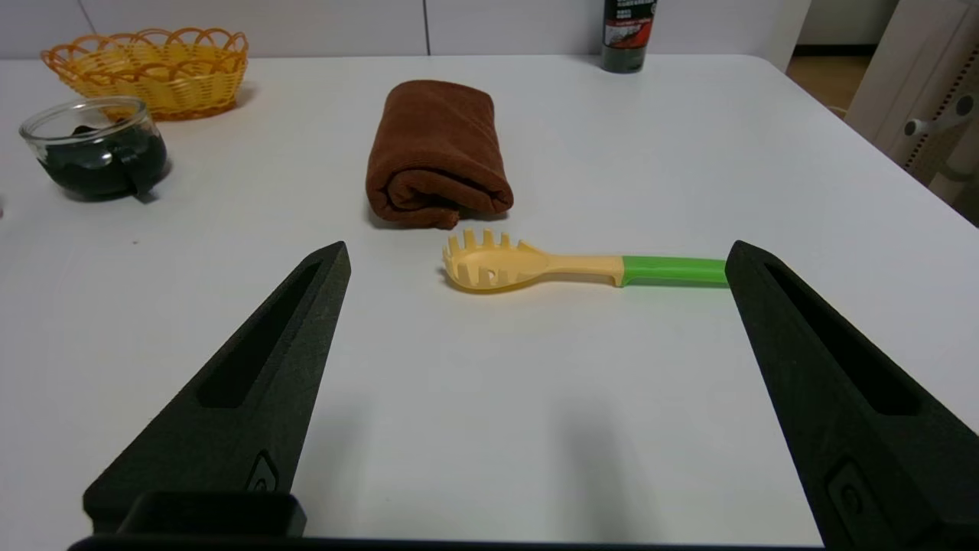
If the camera rolled a full turn around its lens axis, which side of the image would the yellow basket at (178, 67) be on, left or right? left
Pushing the yellow basket at (178, 67) leftward: does that bring it nearer the image centre? no
